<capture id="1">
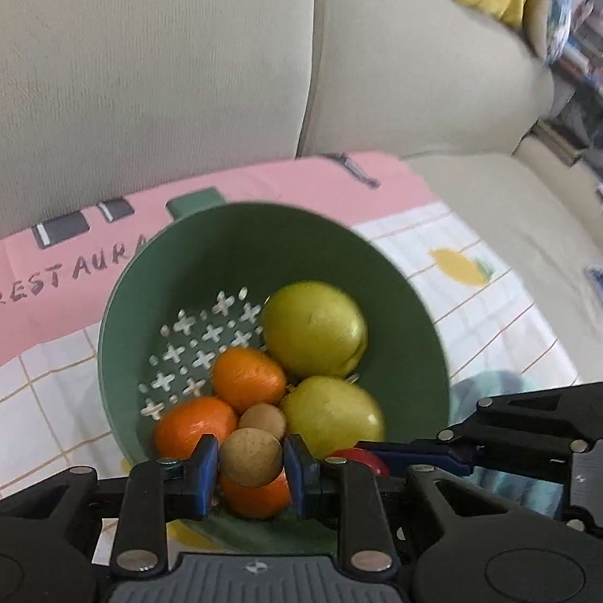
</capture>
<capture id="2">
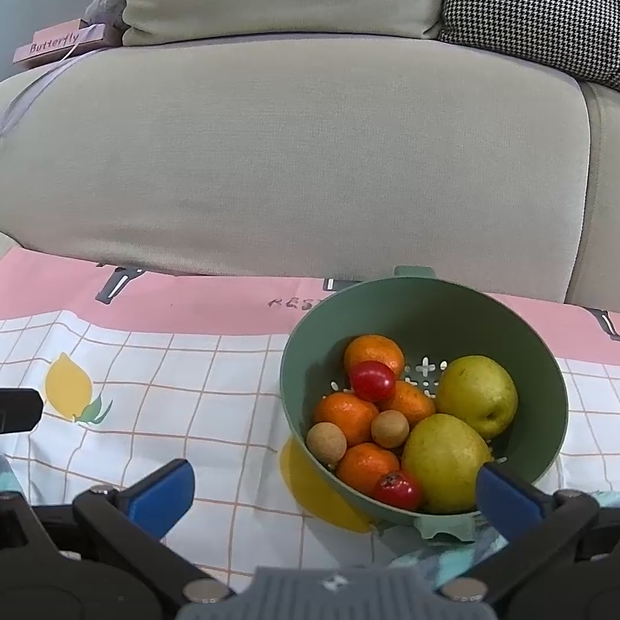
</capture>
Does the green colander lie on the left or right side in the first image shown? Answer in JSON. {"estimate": "left"}
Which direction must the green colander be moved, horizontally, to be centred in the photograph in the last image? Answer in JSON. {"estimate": "left"}
